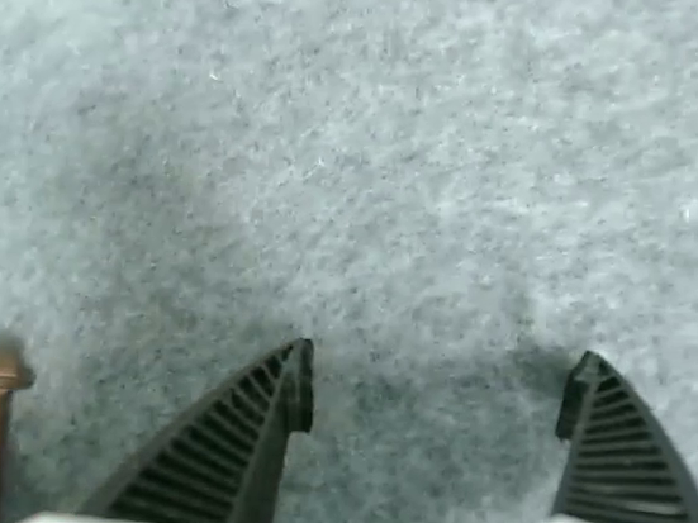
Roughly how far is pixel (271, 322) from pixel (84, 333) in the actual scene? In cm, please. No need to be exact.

approximately 5 cm

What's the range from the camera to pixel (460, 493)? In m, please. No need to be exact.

approximately 0.12 m

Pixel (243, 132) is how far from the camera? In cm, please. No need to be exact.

approximately 16 cm

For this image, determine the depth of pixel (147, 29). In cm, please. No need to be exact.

approximately 17 cm

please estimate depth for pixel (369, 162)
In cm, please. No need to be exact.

approximately 15 cm

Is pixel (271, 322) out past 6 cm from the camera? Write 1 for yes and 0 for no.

1

